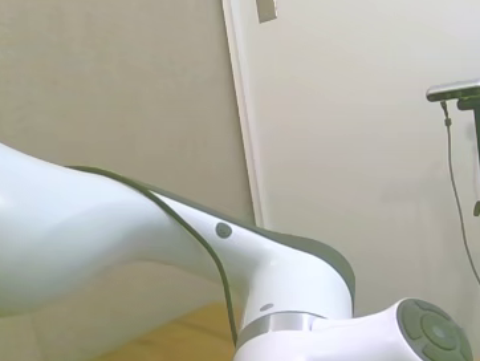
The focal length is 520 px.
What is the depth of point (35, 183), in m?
0.322
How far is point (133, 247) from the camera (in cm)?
40.4
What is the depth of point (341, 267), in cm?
45.9
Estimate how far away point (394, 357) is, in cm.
35.7
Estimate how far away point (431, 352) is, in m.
0.355
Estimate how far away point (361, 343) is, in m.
0.366
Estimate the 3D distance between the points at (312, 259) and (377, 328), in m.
0.098
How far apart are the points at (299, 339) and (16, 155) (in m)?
0.222
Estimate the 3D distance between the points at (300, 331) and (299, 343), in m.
0.011
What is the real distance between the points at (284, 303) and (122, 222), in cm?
13.4
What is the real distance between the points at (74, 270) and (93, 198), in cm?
5.0
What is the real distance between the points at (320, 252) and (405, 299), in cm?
9.4
